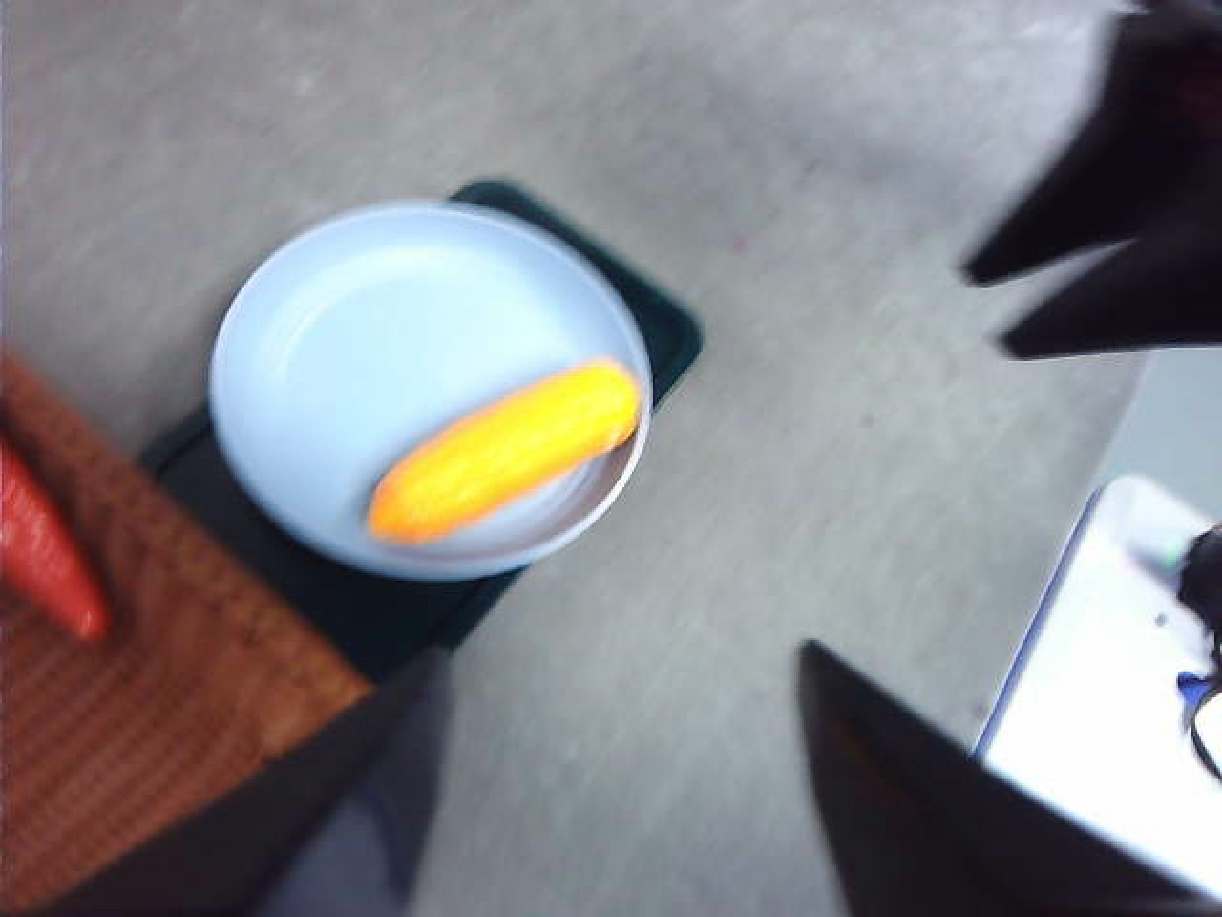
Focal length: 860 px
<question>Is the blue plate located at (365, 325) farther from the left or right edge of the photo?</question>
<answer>right</answer>
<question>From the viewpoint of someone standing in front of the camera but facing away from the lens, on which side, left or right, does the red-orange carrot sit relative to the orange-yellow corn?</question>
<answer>left</answer>
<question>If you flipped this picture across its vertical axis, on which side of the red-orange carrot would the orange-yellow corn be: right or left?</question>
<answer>left</answer>
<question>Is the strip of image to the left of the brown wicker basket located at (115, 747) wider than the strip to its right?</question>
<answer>no</answer>
